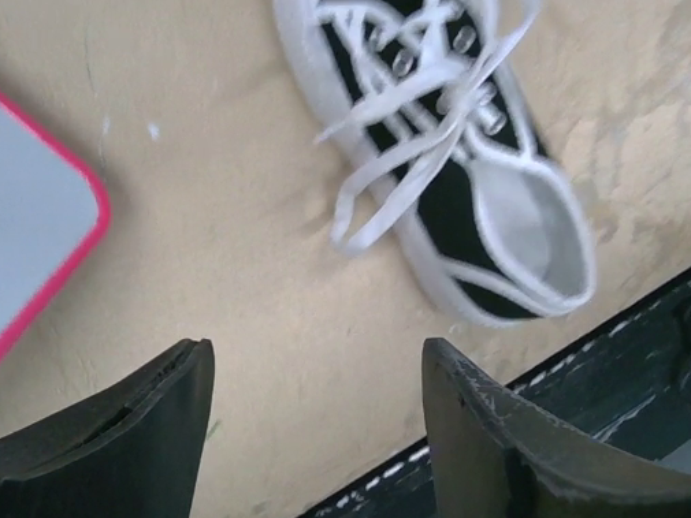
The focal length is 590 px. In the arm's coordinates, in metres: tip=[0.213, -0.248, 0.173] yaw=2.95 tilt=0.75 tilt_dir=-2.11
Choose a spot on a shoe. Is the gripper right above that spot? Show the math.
Shoe: pixel (387, 12)
Where the gripper would land: (229, 256)
Error right in the picture ≈ 0.069 m
Error up in the picture ≈ 0.118 m
Picture right, in the arm's axes = (cos(yaw), sin(yaw)) = (cos(2.95), sin(2.95)) = (-0.982, 0.190)
Picture up, in the arm's axes = (-sin(yaw), cos(yaw)) = (-0.190, -0.982)
Move = error right · picture right + error up · picture up = 0.069 · (-0.982, 0.190) + 0.118 · (-0.190, -0.982) = (-0.090, -0.103) m
New position = tip + move = (0.213, -0.248) + (-0.090, -0.103) = (0.123, -0.351) m
Length of the move = √((-0.090)² + (-0.103)²) = 0.137 m
Lined up (within 0.02 m)? 0.137 ≥ 0.02, so no
